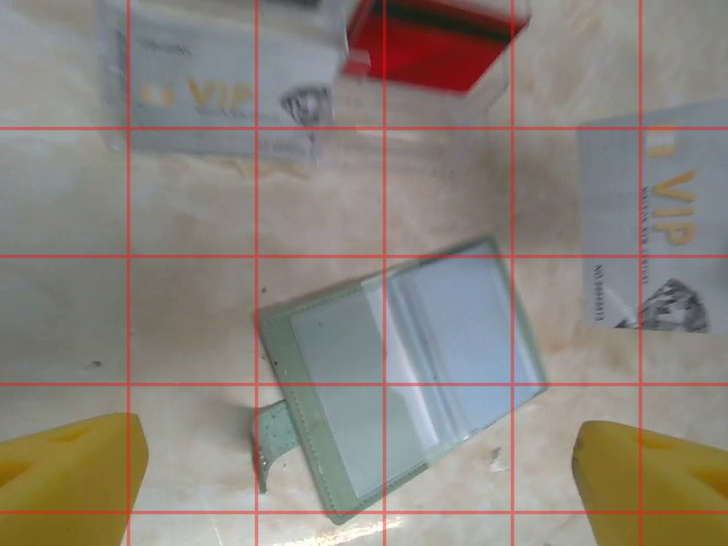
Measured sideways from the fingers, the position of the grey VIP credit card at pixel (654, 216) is 0.111 m right.
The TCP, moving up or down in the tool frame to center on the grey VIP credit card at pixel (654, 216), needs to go 0.019 m up.
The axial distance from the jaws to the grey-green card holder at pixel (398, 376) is 0.117 m.
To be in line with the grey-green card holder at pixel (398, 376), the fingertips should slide 0.020 m right.
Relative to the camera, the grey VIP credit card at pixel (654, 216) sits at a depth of 0.167 m.
